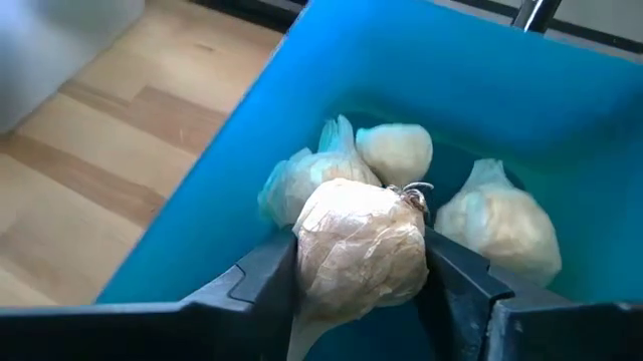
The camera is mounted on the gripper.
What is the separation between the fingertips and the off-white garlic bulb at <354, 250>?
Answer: 2.4 cm
